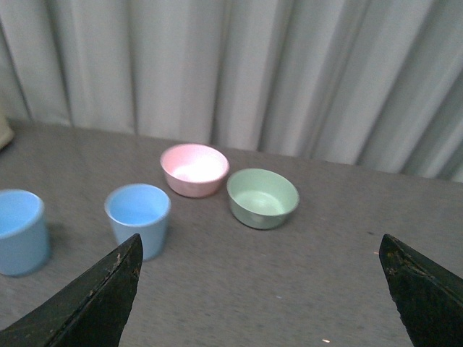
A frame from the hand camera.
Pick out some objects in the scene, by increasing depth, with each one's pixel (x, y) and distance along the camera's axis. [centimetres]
blue plastic cup: [24, 246]; 32.7 cm
blue plastic cup: [143, 210]; 40.3 cm
green bowl: [260, 199]; 53.2 cm
beige object: [6, 134]; 54.2 cm
pink bowl: [190, 170]; 57.2 cm
gray curtain: [377, 84]; 59.2 cm

